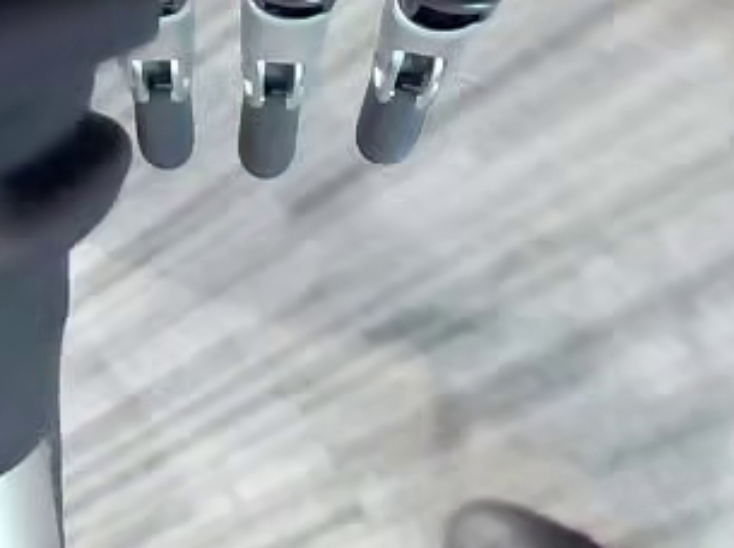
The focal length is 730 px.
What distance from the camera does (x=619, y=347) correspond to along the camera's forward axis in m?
0.52

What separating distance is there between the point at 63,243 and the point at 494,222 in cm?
44.8

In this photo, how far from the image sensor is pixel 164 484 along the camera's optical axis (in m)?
0.60

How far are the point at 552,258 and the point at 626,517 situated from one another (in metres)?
0.19

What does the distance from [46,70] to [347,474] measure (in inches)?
21.16

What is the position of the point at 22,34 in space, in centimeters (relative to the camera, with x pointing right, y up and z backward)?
(-2.6, 1.8, -5.2)

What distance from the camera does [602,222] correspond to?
497 millimetres

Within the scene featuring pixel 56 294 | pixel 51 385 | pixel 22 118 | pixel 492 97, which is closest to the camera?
pixel 22 118

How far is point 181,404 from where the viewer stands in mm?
579

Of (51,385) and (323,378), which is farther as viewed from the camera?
(323,378)

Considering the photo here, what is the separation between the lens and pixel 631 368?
1.702ft

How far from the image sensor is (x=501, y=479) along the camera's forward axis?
550 millimetres

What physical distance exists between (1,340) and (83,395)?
1.833ft

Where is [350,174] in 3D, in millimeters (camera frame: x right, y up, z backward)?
(-12, 71, -512)

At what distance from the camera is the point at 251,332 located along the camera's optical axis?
55.4 centimetres

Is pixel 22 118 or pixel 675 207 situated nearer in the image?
pixel 22 118

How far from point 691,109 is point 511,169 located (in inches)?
4.47

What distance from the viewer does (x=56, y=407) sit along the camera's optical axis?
0.538ft

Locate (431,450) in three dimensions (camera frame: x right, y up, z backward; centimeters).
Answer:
(4.6, -13.0, -55.2)

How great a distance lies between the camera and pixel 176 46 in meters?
0.20

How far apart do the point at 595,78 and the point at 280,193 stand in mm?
224

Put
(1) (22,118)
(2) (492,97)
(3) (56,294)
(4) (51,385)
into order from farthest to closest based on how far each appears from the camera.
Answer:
(2) (492,97) > (4) (51,385) > (3) (56,294) > (1) (22,118)

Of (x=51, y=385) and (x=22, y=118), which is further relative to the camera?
(x=51, y=385)
